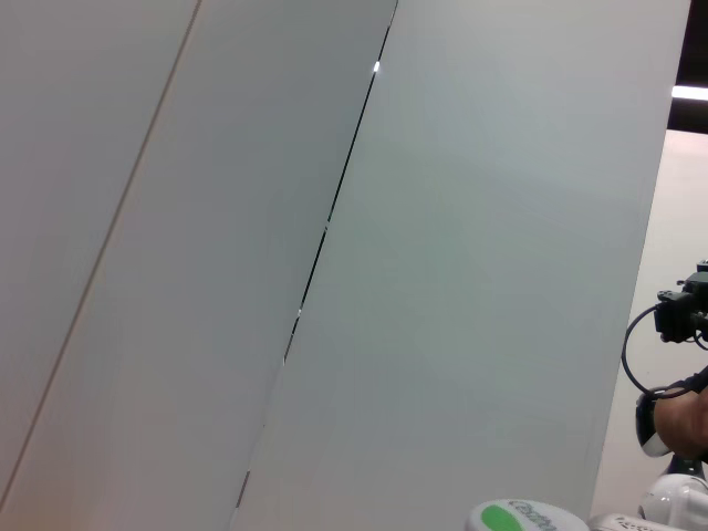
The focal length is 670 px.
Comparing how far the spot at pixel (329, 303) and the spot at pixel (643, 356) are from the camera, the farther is the spot at pixel (643, 356).
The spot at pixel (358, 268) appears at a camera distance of 0.860 meters.
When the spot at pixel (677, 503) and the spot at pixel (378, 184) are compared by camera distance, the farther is the spot at pixel (677, 503).
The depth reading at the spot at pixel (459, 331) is 0.834 meters.
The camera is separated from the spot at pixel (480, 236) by 0.855 meters.
